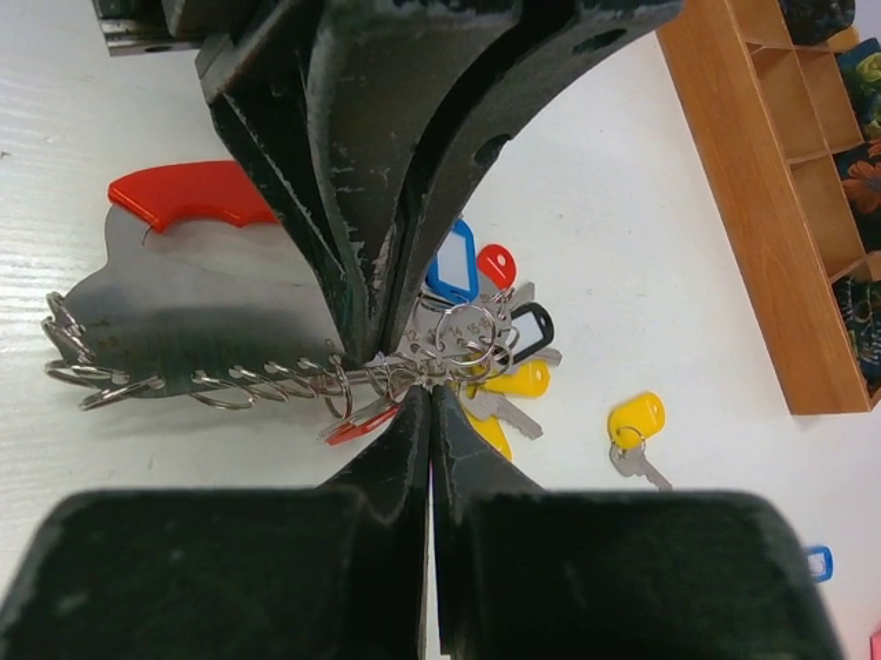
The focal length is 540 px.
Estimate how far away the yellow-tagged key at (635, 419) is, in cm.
29.0
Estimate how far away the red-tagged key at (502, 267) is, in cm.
25.8
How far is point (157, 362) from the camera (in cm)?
15.2
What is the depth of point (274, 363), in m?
0.165
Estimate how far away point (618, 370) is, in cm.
28.9
